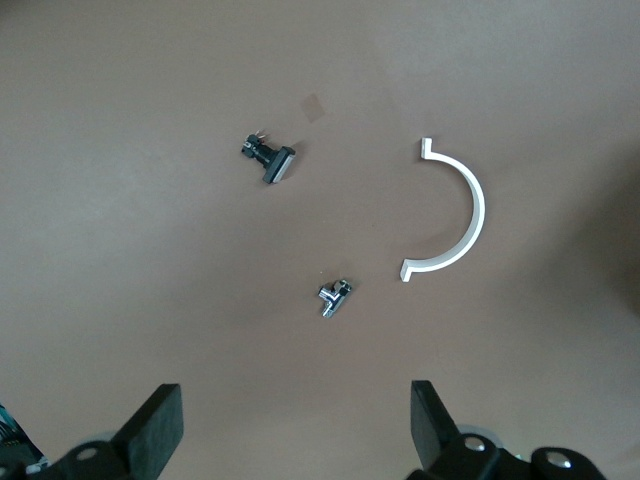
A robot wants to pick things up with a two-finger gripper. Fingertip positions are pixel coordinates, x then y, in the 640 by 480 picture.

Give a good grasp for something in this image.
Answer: [[252, 186], [289, 129]]

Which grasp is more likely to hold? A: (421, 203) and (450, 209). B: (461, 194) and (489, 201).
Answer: B

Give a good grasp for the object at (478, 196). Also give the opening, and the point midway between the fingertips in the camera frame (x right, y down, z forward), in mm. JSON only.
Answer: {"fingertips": [[465, 216], [487, 218]], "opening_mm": 31, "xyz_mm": [208, -36, 524]}

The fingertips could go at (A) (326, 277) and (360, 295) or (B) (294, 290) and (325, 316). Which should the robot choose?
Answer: A

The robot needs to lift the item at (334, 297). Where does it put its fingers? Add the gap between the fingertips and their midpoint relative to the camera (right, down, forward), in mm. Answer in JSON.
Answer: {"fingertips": [[314, 285], [346, 305]], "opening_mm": 56, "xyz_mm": [10, 74, 566]}

